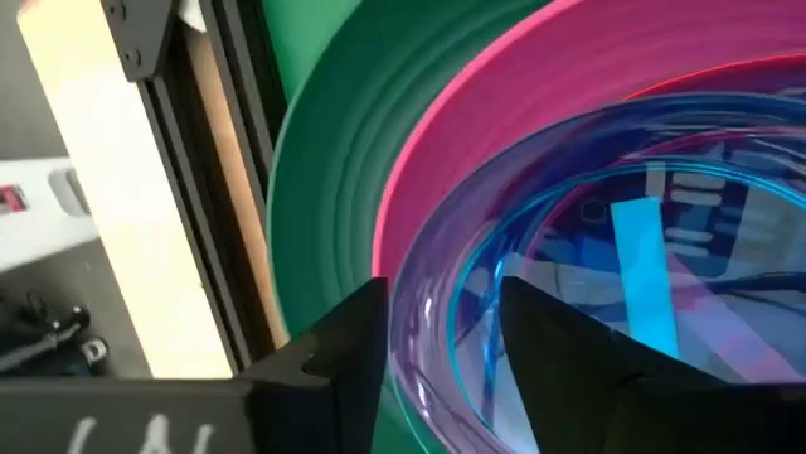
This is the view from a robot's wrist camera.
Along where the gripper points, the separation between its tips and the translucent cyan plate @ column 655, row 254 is 1.4 cm.
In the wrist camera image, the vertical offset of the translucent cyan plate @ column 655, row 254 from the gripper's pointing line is 0.8 cm up.
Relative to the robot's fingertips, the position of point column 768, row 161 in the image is higher.
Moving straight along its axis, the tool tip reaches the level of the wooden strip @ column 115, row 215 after 15.7 cm.
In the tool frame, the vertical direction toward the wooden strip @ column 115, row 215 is down.
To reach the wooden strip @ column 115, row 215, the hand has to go left.
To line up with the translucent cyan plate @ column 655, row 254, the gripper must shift right.
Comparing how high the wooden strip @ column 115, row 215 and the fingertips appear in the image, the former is higher.
